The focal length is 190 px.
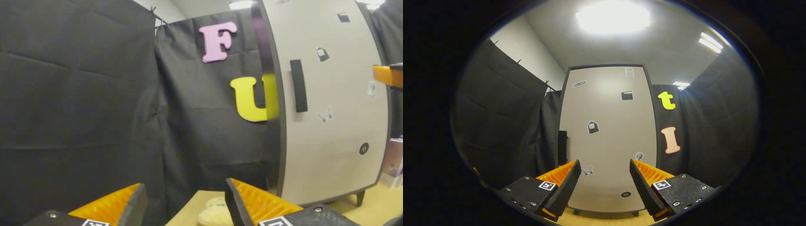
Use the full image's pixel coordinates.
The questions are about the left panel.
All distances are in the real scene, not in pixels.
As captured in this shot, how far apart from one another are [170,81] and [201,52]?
1.141 feet

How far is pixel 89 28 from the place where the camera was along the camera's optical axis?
73.8 cm

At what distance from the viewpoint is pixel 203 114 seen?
122.6 cm

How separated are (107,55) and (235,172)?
3.626 feet

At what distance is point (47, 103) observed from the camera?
0.544 meters

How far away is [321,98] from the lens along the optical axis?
1.465ft

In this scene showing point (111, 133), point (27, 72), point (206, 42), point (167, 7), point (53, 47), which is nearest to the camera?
point (27, 72)

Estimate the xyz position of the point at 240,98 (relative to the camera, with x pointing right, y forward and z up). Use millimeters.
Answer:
(260, 1204, 110)

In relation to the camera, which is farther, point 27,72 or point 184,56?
point 184,56

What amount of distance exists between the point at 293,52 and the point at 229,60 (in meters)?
0.835

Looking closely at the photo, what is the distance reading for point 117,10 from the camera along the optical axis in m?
0.936

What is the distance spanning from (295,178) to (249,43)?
1.105 metres

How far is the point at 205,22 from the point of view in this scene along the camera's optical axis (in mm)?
1344

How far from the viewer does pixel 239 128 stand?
1158 mm

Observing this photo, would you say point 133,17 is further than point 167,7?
No

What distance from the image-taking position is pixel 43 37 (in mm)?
498

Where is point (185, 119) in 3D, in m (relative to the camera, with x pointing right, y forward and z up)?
(-0.106, 1.239, -0.052)

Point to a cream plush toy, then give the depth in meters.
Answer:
(214, 215), 0.573 meters
